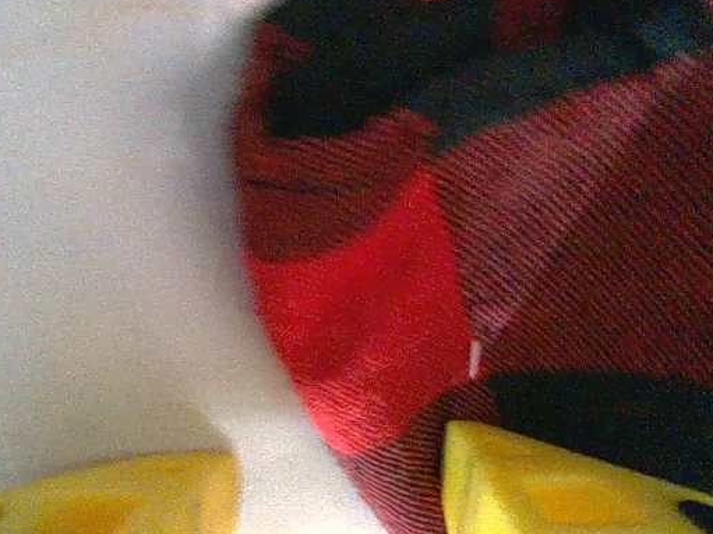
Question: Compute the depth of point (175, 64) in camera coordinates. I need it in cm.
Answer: 6.0 centimetres.

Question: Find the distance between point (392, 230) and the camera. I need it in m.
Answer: 0.079 metres.

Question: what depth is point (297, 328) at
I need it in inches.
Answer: 3.2 inches.

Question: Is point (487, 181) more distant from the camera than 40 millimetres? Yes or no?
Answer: Yes.

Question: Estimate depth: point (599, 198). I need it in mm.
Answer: 78 millimetres.

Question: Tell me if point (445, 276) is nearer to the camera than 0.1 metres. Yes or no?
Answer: Yes.

